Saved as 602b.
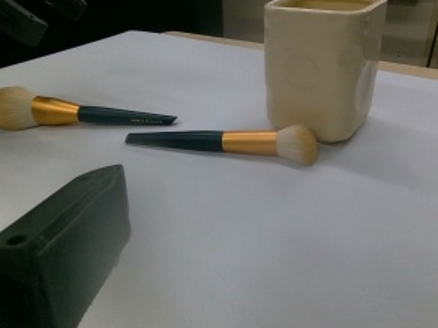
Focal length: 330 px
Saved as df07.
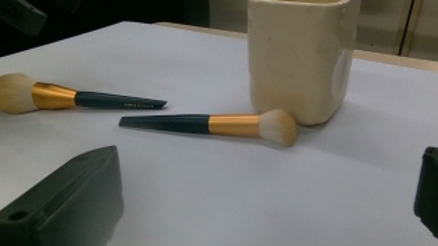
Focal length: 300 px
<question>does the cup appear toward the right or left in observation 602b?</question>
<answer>right</answer>
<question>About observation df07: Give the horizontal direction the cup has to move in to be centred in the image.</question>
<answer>left</answer>
